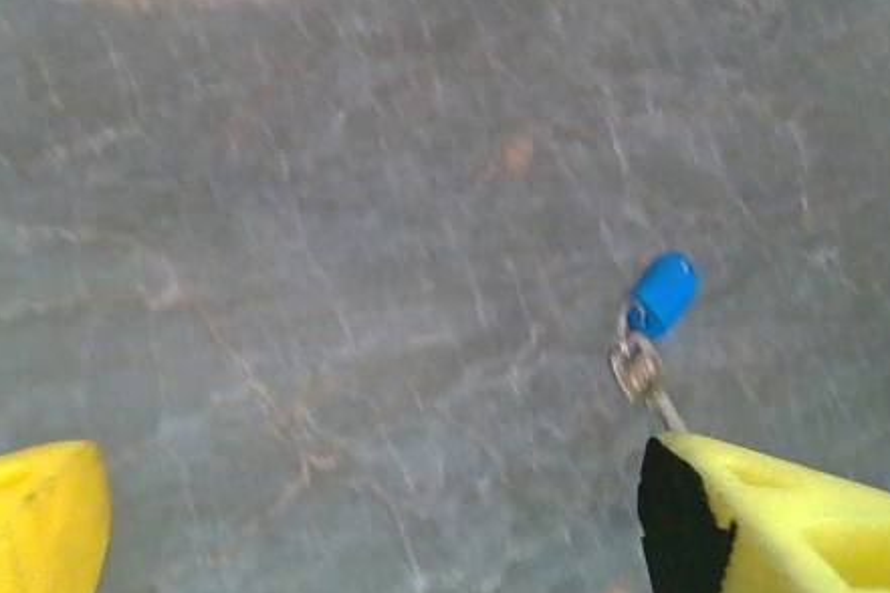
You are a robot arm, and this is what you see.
how wide would u say the blue tag is
1. 7.9 centimetres
2. 4.4 centimetres
3. 2.5 centimetres
3
Please compute the straight-line distance between the key @ [644, 374] and the blue tag @ [658, 295].
1. 3.5 centimetres
2. 14.8 centimetres
3. 1.7 centimetres
4. 7.2 centimetres
1
